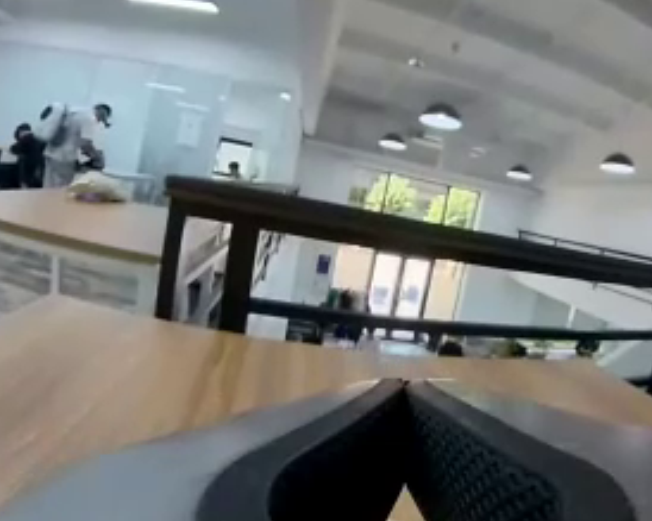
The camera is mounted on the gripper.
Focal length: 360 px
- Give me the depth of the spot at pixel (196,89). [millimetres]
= 4796
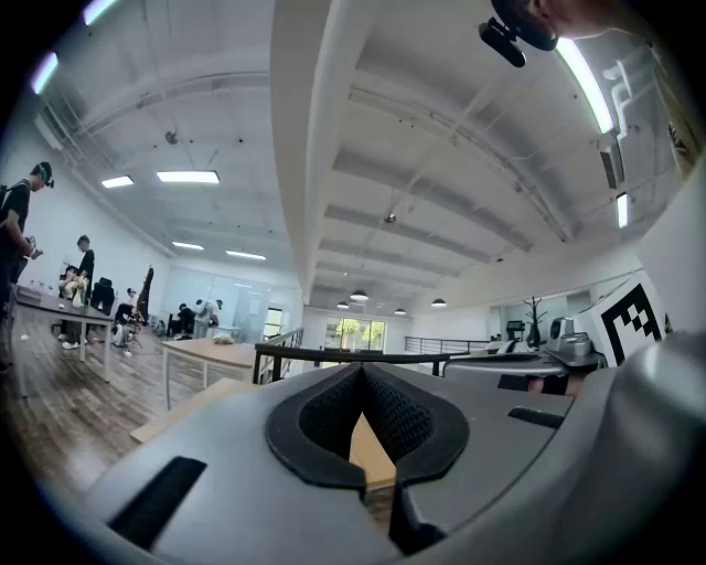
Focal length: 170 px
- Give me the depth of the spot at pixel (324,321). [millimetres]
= 6156
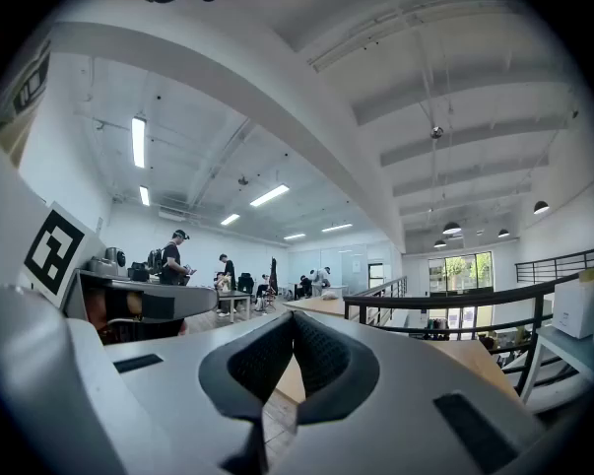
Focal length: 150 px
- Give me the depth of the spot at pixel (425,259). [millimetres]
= 5084
